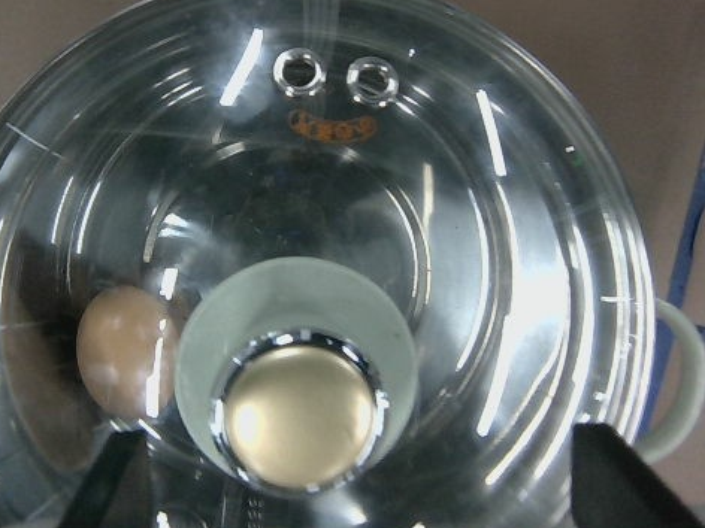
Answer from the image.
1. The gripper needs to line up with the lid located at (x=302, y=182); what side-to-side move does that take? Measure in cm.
left 1.3 cm
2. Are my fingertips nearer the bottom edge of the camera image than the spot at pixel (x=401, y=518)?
no
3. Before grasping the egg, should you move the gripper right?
no
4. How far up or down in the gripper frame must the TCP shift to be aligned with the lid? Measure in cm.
up 4.9 cm
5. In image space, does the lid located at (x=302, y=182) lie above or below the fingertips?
above
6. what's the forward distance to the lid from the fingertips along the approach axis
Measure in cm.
approx. 14.8 cm
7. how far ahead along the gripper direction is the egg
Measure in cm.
approx. 11.7 cm
